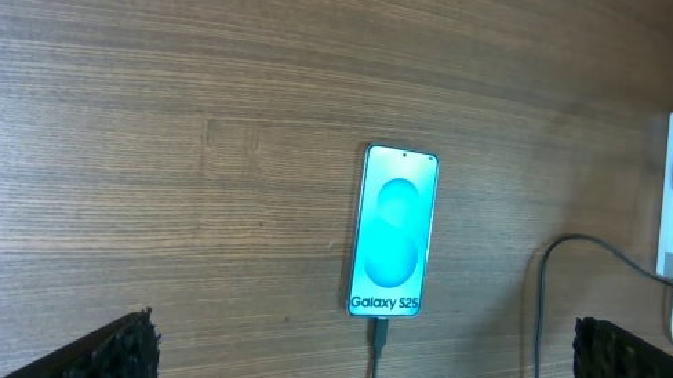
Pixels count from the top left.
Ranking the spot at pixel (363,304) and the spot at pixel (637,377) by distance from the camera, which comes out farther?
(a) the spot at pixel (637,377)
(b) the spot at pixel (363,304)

(b) the spot at pixel (363,304)

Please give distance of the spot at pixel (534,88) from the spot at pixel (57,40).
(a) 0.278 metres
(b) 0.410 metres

(b) 0.410 metres

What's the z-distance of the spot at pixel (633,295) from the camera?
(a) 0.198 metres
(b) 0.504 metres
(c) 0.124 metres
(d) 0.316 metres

(b) 0.504 metres

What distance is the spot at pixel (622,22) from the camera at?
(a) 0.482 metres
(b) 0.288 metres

(a) 0.482 metres

